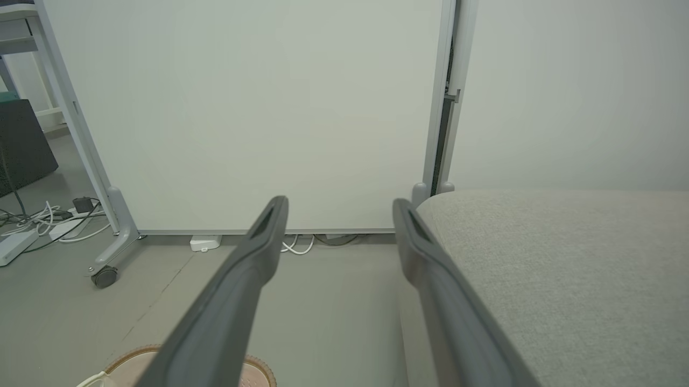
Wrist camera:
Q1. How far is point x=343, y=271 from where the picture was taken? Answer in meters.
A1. 0.79

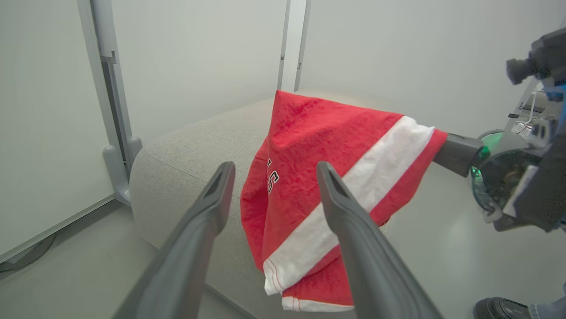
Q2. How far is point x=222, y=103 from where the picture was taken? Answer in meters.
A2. 1.04

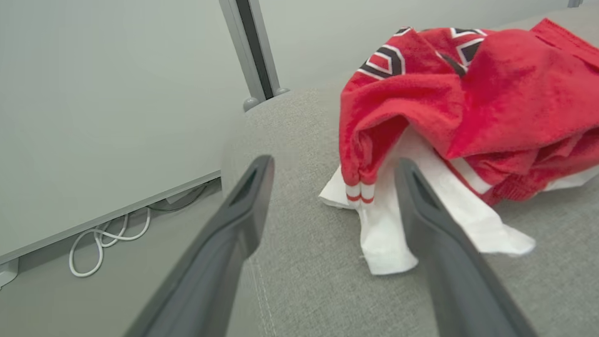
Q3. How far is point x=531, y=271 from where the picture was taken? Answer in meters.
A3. 0.17

